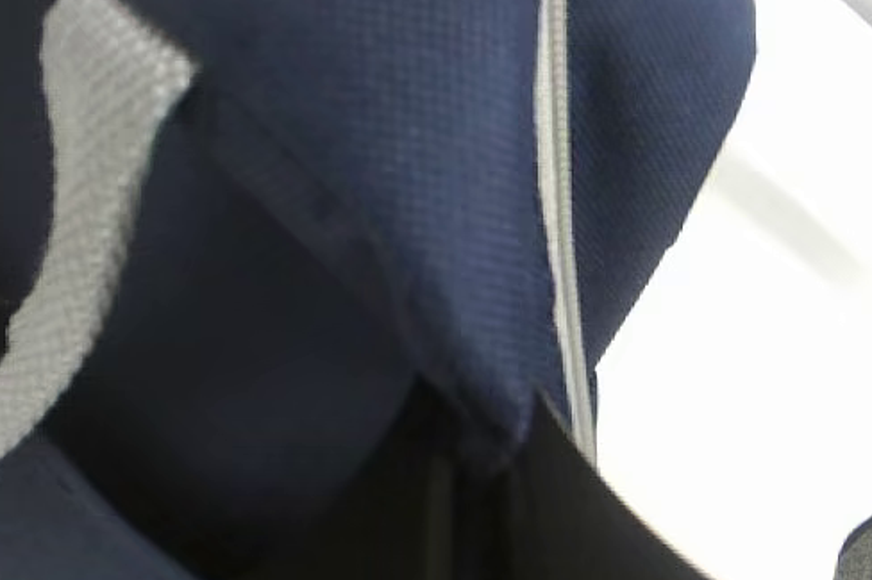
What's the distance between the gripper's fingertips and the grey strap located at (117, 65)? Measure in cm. Right now, the grey strap located at (117, 65) is 6.8 centimetres from the gripper tips.
